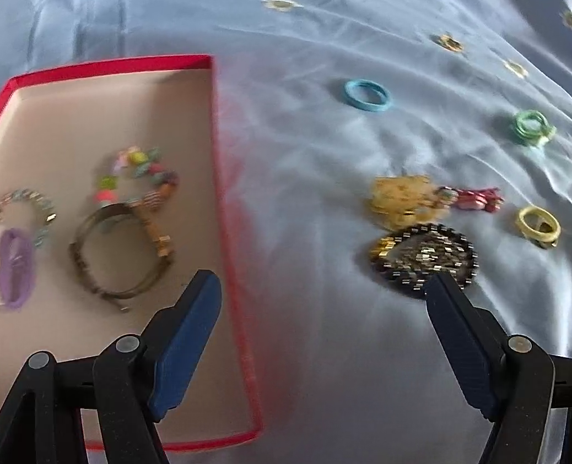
**Question:** Pick the nearer of point column 233, row 211 and point column 160, row 454.
**Answer:** point column 160, row 454

**Question:** So how far away from us is point column 549, row 206 in this picture (mm)? Number only.
**Answer:** 226

**Question:** distance from point column 233, row 211 to point column 549, row 206 (mm)? Number only.
**Answer:** 256

**Question:** If I'm looking through this camera, how far away is point column 346, row 244 (mm)? Number only.
**Answer:** 203

**Question:** How far is point column 521, row 277 from where the picture was taken (mm)? Number only.
**Answer:** 189

